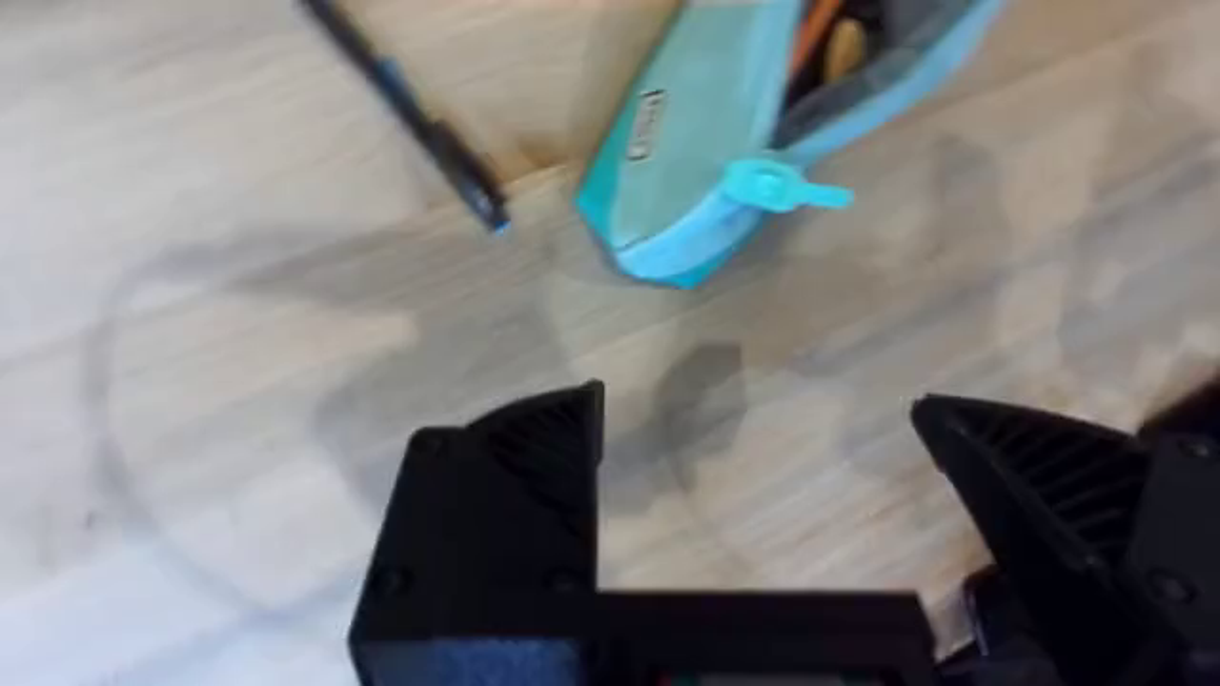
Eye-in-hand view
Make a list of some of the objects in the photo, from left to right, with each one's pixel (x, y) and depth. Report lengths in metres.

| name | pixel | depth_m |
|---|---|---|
| black pen | [477, 187] | 0.319 |
| teal pencil case | [719, 134] | 0.269 |

